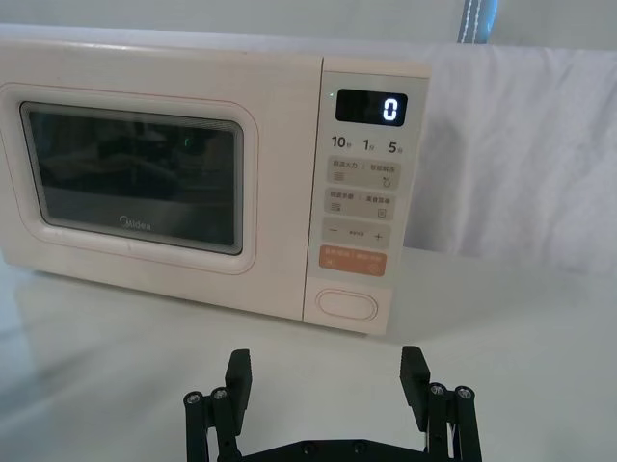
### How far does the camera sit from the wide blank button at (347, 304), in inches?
14.1

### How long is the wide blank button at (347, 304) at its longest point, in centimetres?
5.8

